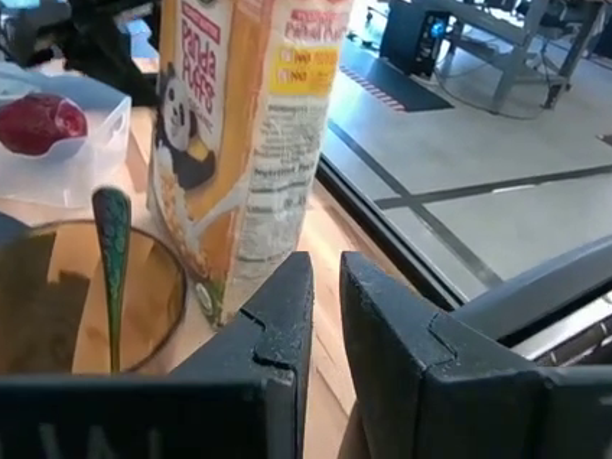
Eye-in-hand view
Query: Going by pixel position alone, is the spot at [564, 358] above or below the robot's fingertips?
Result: In the camera image, the spot at [564, 358] is below the robot's fingertips.
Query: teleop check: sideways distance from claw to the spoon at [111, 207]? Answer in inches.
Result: Just about 3.4in left.
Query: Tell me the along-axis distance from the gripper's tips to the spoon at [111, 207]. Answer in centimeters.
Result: About 9.3cm.
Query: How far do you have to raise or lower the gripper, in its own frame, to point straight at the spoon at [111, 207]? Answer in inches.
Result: Shift 0.8in down.
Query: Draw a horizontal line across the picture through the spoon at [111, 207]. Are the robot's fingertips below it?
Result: Yes.
